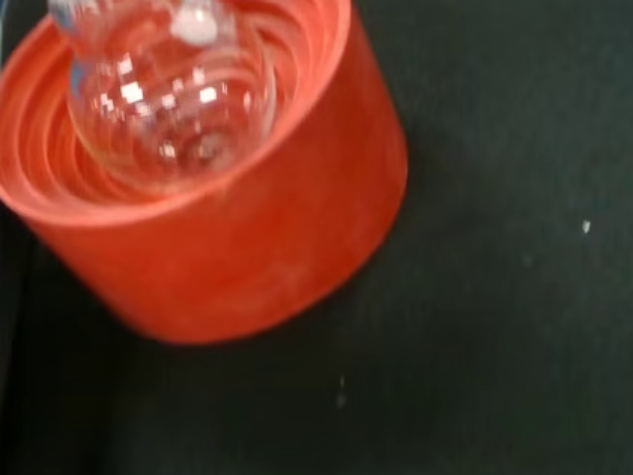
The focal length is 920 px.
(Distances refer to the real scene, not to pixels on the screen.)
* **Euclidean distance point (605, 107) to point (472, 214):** 4.1cm
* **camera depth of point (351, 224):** 20.9cm
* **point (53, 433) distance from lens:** 21.5cm
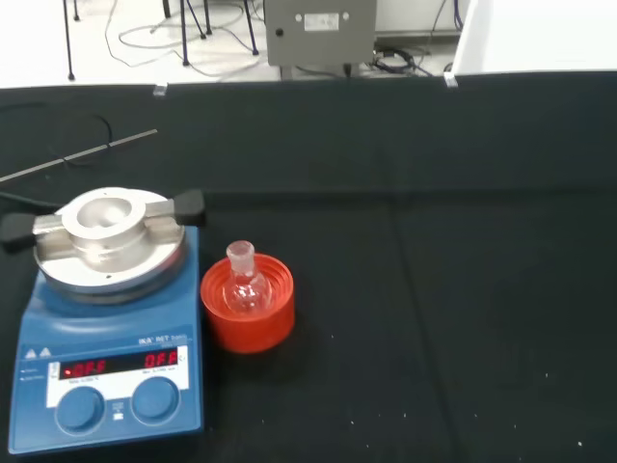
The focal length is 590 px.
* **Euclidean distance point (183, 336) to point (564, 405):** 35.6cm
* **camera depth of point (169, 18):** 293.4cm
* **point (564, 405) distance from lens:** 54.9cm
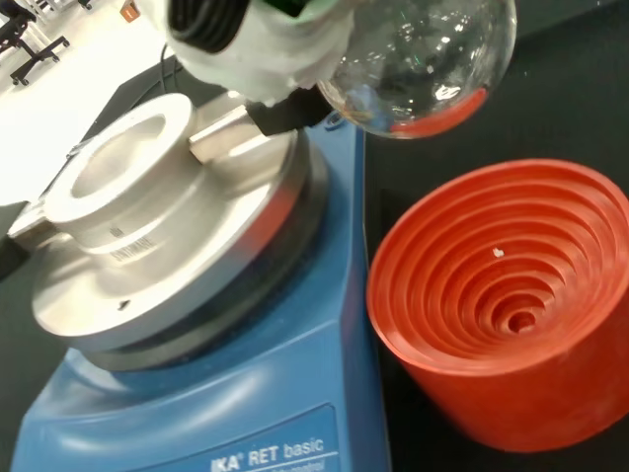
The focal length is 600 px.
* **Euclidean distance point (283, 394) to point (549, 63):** 25.6cm
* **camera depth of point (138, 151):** 27.0cm
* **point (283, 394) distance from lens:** 19.8cm
